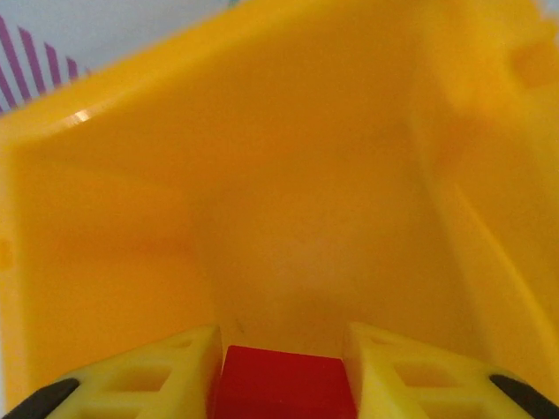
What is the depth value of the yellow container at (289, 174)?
139mm
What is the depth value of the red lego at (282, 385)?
81mm
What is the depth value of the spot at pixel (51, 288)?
93mm
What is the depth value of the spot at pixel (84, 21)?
156mm
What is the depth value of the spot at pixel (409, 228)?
126mm
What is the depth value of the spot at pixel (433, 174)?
125mm
